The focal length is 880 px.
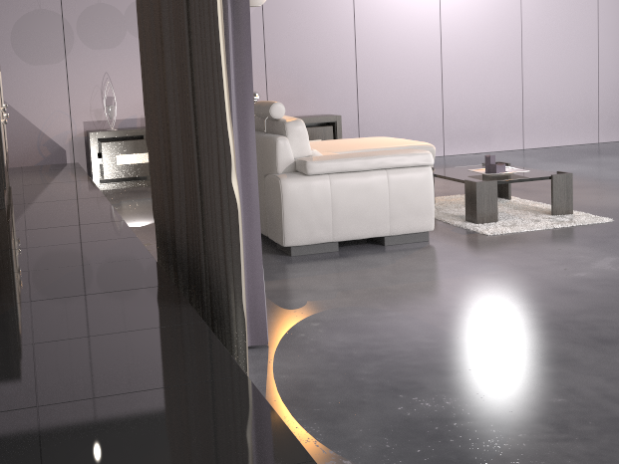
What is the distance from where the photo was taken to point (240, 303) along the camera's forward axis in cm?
285

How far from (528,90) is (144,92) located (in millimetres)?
6573

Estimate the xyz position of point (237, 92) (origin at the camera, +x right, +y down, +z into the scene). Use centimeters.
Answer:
(-26, -50, 315)

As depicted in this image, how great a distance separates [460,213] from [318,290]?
214cm

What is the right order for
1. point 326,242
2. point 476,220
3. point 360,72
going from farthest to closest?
point 360,72 → point 476,220 → point 326,242

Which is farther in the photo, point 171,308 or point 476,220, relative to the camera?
point 476,220

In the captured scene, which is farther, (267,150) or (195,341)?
(267,150)

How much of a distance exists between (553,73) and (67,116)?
214 inches

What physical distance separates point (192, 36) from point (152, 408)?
62.5 inches

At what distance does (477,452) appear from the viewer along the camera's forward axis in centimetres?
241

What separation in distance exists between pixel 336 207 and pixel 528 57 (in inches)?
229

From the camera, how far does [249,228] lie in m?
3.25

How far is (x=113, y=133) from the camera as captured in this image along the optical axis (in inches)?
325

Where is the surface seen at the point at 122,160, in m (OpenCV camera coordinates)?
(-1.78, -0.68, 8.29)

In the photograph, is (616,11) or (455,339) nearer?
(455,339)

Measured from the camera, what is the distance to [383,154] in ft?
16.5

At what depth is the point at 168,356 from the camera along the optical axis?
2.35 metres

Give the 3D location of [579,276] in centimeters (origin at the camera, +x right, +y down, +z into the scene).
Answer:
(128, 21, 424)

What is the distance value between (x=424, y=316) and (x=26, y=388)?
193 centimetres

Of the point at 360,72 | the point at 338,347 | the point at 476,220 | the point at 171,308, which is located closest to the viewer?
the point at 171,308

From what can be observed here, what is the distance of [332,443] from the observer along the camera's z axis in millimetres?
2497

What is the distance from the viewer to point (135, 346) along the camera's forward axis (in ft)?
8.06

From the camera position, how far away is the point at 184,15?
3.26 meters
